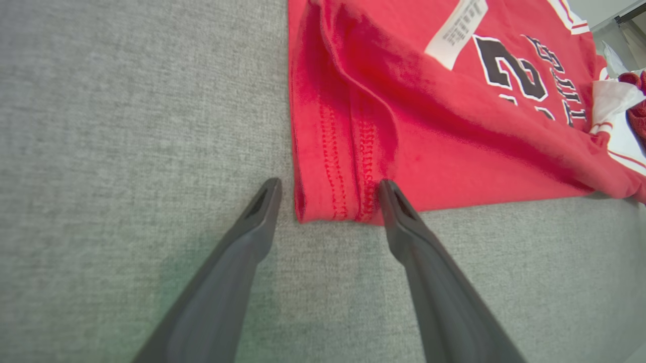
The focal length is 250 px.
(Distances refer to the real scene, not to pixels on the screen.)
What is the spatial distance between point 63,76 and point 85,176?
0.036 metres

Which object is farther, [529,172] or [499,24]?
[499,24]

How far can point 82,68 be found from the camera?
80 mm

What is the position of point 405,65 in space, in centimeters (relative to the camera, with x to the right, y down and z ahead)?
(3.6, -4.7, 10.8)

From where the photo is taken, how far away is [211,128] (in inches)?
3.65

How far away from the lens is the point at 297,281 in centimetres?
9.4

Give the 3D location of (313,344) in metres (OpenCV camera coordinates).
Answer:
(-0.004, 0.066, 0.093)

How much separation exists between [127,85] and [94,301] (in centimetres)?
7.1

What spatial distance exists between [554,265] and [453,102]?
5.60 inches

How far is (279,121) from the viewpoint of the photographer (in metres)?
0.104

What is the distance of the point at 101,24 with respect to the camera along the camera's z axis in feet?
0.280

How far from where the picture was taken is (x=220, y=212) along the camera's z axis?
0.289 ft

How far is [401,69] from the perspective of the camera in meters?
0.108

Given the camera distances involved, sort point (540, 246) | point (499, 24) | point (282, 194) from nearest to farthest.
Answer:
point (282, 194), point (540, 246), point (499, 24)

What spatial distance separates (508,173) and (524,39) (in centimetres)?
15.0

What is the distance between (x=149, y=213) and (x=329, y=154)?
0.069 m

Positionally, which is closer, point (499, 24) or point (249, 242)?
point (249, 242)

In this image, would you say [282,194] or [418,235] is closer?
[418,235]

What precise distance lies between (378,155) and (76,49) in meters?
0.120

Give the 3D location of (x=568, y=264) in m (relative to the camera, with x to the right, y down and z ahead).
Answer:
(0.176, 0.066, 0.168)

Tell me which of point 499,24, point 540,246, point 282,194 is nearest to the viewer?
point 282,194

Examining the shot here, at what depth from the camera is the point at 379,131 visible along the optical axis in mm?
111

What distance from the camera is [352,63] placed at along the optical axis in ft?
0.364
